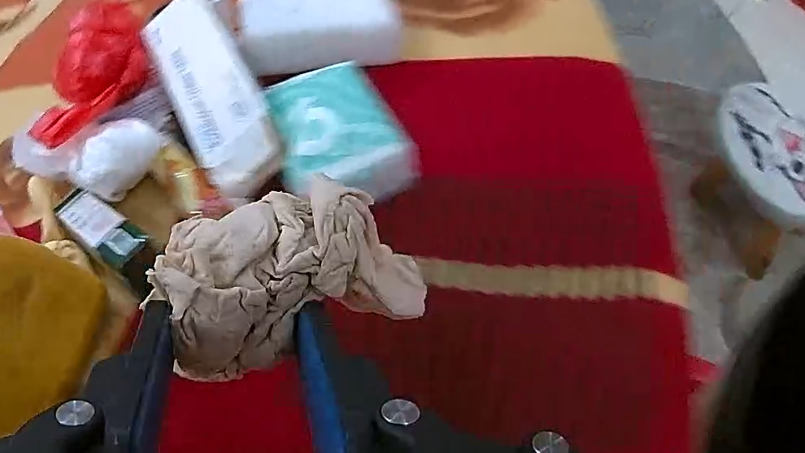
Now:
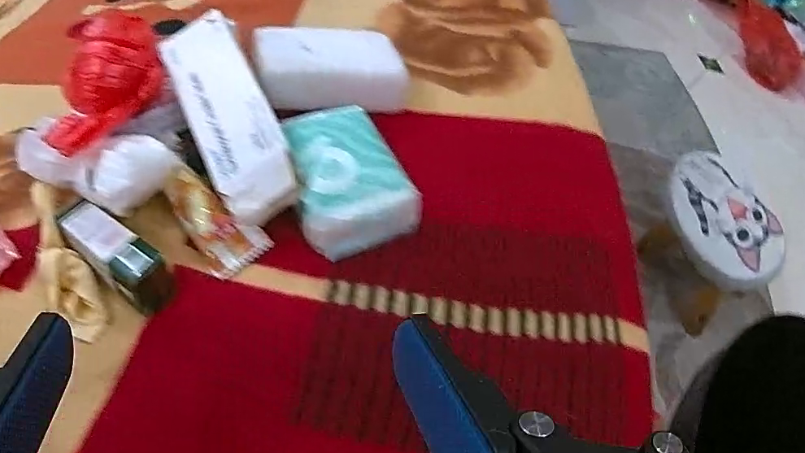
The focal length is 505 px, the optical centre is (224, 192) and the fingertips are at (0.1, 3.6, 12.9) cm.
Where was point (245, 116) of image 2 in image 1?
[224, 87]
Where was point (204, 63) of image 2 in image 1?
[185, 39]
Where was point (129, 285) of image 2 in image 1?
[118, 269]
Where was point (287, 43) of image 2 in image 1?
[273, 8]
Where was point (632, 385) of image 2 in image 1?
[664, 342]
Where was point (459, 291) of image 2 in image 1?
[463, 248]
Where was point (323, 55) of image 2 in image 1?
[309, 15]
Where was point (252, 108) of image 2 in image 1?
[231, 78]
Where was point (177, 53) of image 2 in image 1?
[160, 33]
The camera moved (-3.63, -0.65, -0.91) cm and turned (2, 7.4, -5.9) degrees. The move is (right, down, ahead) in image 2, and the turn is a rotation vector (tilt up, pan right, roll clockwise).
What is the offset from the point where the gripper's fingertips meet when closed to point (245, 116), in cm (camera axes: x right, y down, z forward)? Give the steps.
Same point in image 1: (224, 87)
Lens distortion: small
Corrected for the turn = (224, 87) rotated by (-2, -7.4, 5.9) degrees = (169, 102)
Shift in x = 169 - 245 = -76 px
Pixels from centre = 169 - 224 = -55 px
Depth = (focal length * move right - pixels from centre * move ahead) / shift = (505 * (-3.63) - (-55) * (-0.91)) / (-76) = (-1833.15 - 50.05) / (-76) = -1883.2 / (-76) = 24.8 cm
Right of the camera = (x - centre x) * depth / focal length = (245 - 224) * 24.8 / 505 = 1.0 cm
Down from the camera = (y - centre y) * depth / focal length = (116 - 192) * 24.8 / 505 = -3.7 cm
From the fingertips = (right, down, depth) - fingertips = (1.0, -3.7, 24.8) - (0.1, 3.6, 12.9) = (0.9, -7.3, 11.9) cm
Would the fingertips close on that exact spot? no
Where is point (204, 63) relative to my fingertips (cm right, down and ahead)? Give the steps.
Same point in image 1: (185, 39)
Lens distortion: small
Corrected for the turn = (185, 39) rotated by (-2, -7.4, 5.9) degrees = (134, 49)
Shift in x = 134 - 204 = -70 px
Pixels from centre = 134 - 224 = -90 px
Depth = (focal length * move right - pixels from centre * move ahead) / shift = (505 * (-3.63) - (-90) * (-0.91)) / (-70) = (-1833.15 - 81.9) / (-70) = -1915.05 / (-70) = 27.4 cm
Right of the camera: about -1.1 cm
Down from the camera: about -7.2 cm
From the fingertips = (right, down, depth) - fingertips = (-1.1, -7.2, 27.4) - (0.1, 3.6, 12.9) = (-1.2, -10.8, 14.5) cm
Would the fingertips close on that exact spot? no
